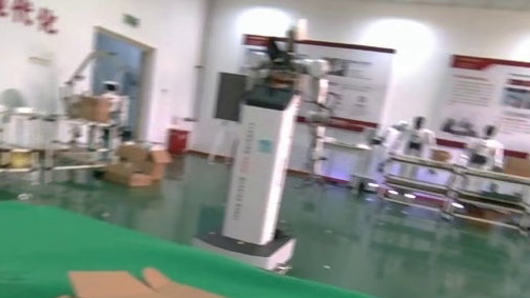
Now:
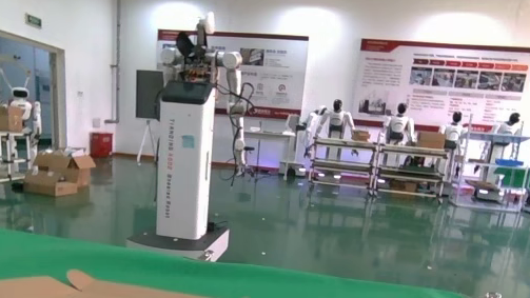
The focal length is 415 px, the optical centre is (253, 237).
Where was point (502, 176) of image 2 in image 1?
out of view
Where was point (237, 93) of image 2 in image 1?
[319, 102]
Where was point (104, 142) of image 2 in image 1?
[180, 139]
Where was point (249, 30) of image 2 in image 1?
[335, 39]
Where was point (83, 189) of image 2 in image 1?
[156, 182]
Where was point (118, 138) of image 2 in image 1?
[194, 136]
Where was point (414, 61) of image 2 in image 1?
[509, 82]
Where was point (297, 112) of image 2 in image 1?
[375, 125]
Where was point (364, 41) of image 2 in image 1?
[455, 57]
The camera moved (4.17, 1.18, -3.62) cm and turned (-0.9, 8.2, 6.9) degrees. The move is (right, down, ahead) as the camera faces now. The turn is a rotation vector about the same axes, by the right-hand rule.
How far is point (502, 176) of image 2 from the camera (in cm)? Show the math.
Same point in image 1: out of view, so can't triangulate
Estimated depth ≈ 554.1 cm
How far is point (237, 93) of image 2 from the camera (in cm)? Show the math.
Same point in image 1: (319, 102)
Lens distortion: small
Corrected for the turn = (319, 102) rotated by (0.9, -8.2, -6.9) degrees = (242, 93)
Parallax in x = 242 − 237 = 5 px, too small to triangulate
Estimated depth ≈ 267.1 cm
